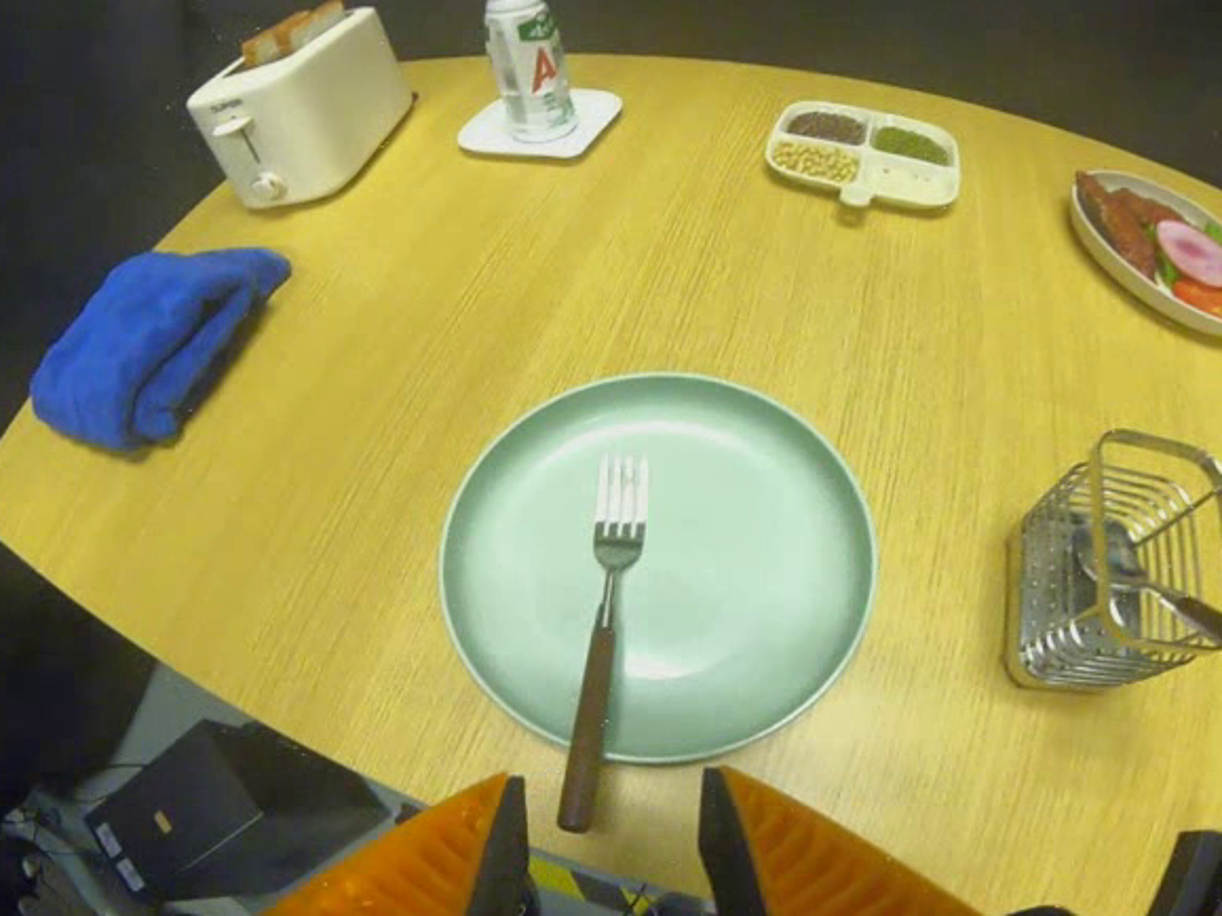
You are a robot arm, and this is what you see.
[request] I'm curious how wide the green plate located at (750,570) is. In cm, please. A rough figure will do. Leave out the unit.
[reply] 21
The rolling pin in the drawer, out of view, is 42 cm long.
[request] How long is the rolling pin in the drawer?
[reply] 42 cm
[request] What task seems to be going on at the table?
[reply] A robot gripper seems to be handling a fork at a round plate, perhaps to tidy or set the table.
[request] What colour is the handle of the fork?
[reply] Dark brown
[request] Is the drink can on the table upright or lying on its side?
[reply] Upright
